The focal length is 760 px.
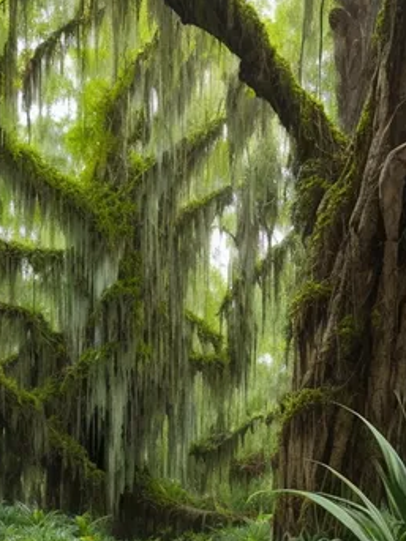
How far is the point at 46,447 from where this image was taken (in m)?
10.5

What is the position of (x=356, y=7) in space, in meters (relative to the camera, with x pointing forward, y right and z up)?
(6.83, 1.34, 2.30)

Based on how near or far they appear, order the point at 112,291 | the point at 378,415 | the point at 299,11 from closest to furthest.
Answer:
the point at 378,415
the point at 299,11
the point at 112,291

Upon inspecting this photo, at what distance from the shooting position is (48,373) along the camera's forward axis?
11495mm

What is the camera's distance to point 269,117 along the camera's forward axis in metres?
8.69

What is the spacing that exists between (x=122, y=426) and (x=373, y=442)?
7.33 m

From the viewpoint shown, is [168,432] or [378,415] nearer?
[378,415]

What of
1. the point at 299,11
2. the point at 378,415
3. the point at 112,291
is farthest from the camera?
the point at 112,291

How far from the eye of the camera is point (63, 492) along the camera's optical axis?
35.4 ft

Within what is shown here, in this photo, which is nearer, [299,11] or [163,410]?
[299,11]

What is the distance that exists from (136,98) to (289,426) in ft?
26.5

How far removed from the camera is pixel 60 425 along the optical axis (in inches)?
426

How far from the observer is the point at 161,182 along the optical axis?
36.6 feet

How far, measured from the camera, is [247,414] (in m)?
14.3

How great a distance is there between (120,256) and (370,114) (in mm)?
6788

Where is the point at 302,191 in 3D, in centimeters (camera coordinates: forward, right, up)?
(547, 71, 56)

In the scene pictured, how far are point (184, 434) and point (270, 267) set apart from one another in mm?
2922

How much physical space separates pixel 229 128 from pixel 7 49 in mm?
2794

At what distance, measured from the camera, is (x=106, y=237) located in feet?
35.4

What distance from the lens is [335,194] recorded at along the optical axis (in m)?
4.98

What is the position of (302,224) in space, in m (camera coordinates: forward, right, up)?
(5.52, 0.71, 0.33)

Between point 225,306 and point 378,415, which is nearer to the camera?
point 378,415

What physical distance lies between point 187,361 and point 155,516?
2567mm
